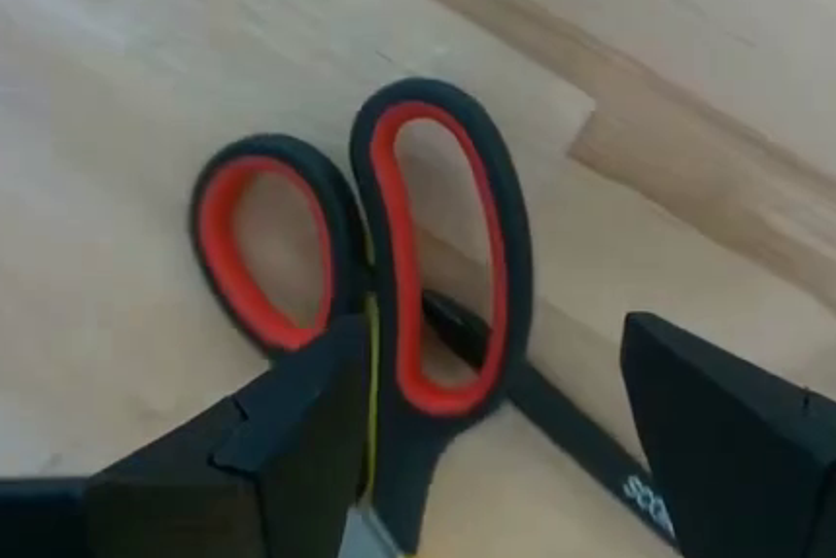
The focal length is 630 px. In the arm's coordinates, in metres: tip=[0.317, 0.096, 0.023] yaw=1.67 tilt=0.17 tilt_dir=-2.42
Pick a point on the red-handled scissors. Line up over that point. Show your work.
Red-handled scissors: at (395, 263)
Going straight down, the gripper lands at: (513, 325)
Gap right in the image ≈ -0.023 m
Gap up in the image ≈ 0.011 m
Image right, in the arm's axes = (cos(yaw), sin(yaw)) = (cos(1.67), sin(1.67)) = (-0.099, 0.995)
Image up, in the arm's axes = (-sin(yaw), cos(yaw)) = (-0.995, -0.099)
Move = gap right × image right + gap up × image up = -0.023 × (-0.099, 0.995) + 0.011 × (-0.995, -0.099) = (-0.009, -0.024) m
New position = tip + move = (0.317, 0.096) + (-0.009, -0.024) = (0.308, 0.072) m
Distance to move = √((-0.009)² + (-0.024)²) = 0.026 m
Already lined up (within 0.02 m)? 0.026 ≥ 0.02, so no
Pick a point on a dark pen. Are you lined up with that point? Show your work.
Dark pen: at (572, 448)
Going straight down, the gripper lands at: (513, 325)
Gap right in the image ≈ 0.013 m
Gap up in the image ≈ -0.029 m
Image right, in the arm's axes = (cos(yaw), sin(yaw)) = (cos(1.67), sin(1.67)) = (-0.099, 0.995)
Image up, in the arm's axes = (-sin(yaw), cos(yaw)) = (-0.995, -0.099)
Move = gap right × image right + gap up × image up = 0.013 × (-0.099, 0.995) + (-0.029) × (-0.995, -0.099) = (0.028, 0.016) m
New position = tip + move = (0.317, 0.096) + (0.028, 0.016) = (0.345, 0.112) m
Distance to move = √(0.028² + 0.016²) = 0.032 m
Lined up (within 0.02 m)? 0.032 ≥ 0.02, so no
